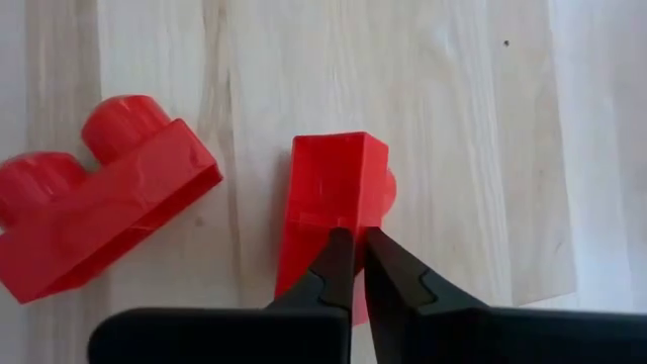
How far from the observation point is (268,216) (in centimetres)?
13.6

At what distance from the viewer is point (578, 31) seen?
195 millimetres

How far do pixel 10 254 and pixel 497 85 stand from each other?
8.24 inches

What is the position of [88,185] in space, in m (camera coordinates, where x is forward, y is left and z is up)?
(0.091, 0.067, 0.000)

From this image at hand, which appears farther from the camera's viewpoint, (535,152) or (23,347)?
(535,152)

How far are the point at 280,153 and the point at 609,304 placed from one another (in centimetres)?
20.9

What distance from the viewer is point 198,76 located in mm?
131

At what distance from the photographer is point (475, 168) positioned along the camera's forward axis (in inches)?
6.62

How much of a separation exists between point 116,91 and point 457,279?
17.0 cm

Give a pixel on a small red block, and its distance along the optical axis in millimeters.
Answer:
(334,206), 111 millimeters

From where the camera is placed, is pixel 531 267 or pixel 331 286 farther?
pixel 531 267

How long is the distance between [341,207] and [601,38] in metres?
0.211

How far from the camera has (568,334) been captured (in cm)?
3.6

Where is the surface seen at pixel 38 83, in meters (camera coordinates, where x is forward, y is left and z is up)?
(0.116, 0.102, 0.036)

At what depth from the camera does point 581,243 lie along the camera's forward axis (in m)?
0.187

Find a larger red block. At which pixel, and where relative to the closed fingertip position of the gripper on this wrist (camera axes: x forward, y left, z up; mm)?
(96, 192), offset (-17, 75, 16)

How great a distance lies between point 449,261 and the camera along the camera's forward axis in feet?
0.527

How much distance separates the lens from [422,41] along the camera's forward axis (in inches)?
6.40

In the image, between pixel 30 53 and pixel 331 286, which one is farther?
pixel 30 53
